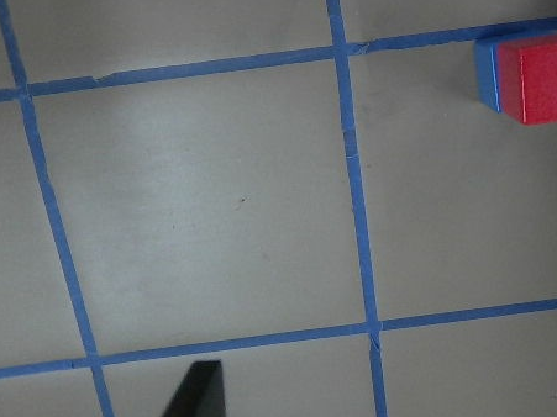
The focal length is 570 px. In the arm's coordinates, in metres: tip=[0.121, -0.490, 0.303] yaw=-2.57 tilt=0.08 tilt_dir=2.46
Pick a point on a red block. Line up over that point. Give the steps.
Red block: pixel (548, 75)
Where the gripper would land: (357, 161)
Error right in the image: about 0.116 m
Error up in the image: about 0.070 m
Image right, in the arm's axes = (cos(yaw), sin(yaw)) = (cos(-2.57), sin(-2.57)) = (-0.841, -0.541)
Image up, in the arm's axes = (-sin(yaw), cos(yaw)) = (0.541, -0.841)
Move = error right * image right + error up * image up = 0.116 * (-0.841, -0.541) + 0.070 * (0.541, -0.841) = (-0.060, -0.122) m
Goal = tip + move = (0.121, -0.490) + (-0.060, -0.122) = (0.061, -0.612) m
Distance to move = sqrt((-0.060)^2 + (-0.122)^2) = 0.136 m
Lined up to begin with (within 0.02 m)? 0.136 >= 0.02, so no
